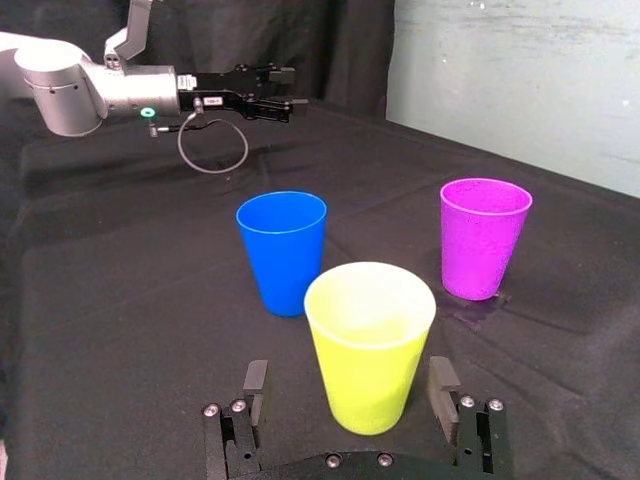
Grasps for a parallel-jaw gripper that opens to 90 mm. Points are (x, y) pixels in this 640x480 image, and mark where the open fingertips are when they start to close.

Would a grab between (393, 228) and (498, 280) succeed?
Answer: No

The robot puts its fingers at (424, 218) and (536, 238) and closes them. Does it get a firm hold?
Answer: Yes

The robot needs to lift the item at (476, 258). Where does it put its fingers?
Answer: [[422, 220], [537, 239]]

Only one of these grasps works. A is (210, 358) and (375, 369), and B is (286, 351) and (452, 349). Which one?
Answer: B

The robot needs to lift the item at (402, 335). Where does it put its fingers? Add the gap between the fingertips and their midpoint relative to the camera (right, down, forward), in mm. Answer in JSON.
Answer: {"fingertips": [[289, 336], [450, 346]], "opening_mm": 86, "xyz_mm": [24, 51, 212]}

